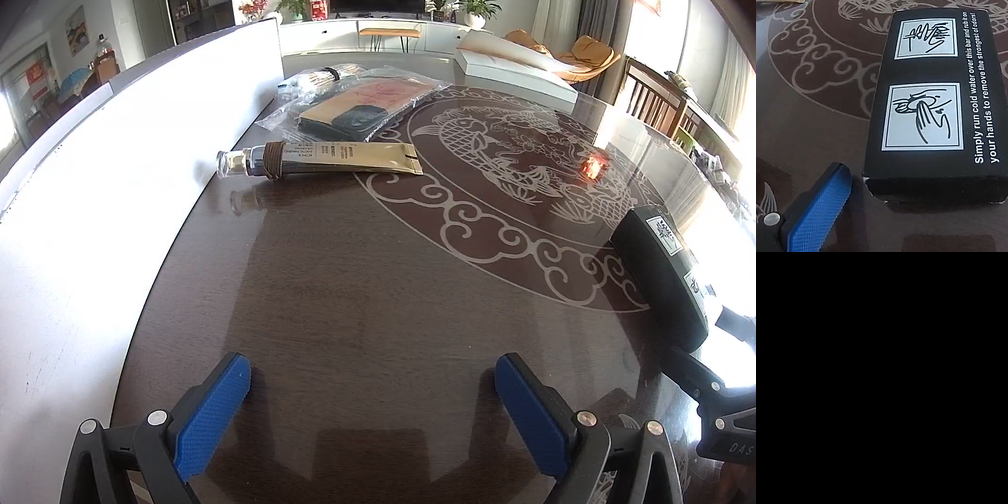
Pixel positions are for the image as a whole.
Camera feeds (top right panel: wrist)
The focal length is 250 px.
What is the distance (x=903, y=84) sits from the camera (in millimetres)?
107

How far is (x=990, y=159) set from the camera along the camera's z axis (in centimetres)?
8.2

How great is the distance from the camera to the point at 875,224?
0.373 ft

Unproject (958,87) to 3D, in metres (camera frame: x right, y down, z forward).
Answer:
(0.032, -0.016, 0.099)

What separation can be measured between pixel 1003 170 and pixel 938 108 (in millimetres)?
35

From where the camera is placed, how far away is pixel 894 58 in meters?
0.116

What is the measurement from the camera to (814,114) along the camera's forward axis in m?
0.155

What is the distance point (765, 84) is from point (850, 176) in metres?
0.112

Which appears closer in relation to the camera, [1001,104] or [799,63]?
[1001,104]

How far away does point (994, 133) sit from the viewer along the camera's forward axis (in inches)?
3.37

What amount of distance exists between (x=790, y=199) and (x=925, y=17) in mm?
127

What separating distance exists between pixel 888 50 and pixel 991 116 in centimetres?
6.1

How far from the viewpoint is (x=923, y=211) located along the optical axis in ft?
0.365

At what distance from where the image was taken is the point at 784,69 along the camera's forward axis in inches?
7.29

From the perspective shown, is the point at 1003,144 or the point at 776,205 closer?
the point at 1003,144

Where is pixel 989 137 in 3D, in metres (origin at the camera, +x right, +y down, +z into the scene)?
(0.039, 0.005, 0.085)

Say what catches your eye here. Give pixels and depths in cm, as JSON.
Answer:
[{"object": "black box", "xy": [940, 96], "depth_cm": 9.9}]

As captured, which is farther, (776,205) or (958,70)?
(776,205)
